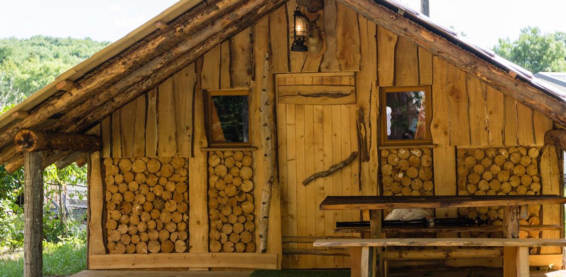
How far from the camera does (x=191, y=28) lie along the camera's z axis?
628cm

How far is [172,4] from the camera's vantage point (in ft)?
19.7

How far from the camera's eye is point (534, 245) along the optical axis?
5952 mm

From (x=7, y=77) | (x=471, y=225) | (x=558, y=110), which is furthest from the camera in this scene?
(x=7, y=77)

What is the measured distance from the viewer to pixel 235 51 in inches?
307

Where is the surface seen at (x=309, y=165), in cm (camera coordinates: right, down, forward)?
(30, 31, 774)

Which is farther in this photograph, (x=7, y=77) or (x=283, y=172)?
(x=7, y=77)

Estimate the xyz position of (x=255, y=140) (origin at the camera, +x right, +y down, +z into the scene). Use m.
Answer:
(-0.32, 0.02, 7.80)

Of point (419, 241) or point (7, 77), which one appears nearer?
point (419, 241)

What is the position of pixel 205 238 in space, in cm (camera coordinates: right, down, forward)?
(-90, 116, 793)

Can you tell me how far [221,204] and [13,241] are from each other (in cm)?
564

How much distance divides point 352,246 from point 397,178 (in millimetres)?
1485

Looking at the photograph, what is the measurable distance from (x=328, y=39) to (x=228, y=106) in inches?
56.0

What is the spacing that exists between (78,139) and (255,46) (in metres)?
2.21

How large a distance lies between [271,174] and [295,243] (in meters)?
0.86

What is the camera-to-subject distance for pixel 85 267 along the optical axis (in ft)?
29.8

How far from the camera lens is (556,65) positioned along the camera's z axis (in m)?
47.9

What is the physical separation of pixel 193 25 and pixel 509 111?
3.57 m

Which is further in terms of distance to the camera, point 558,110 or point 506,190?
point 506,190

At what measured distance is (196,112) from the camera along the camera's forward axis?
7869 millimetres

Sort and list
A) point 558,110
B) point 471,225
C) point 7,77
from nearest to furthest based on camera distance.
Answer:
point 558,110, point 471,225, point 7,77

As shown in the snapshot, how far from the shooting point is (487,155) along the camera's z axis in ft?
24.5

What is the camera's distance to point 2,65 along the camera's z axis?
44.5m
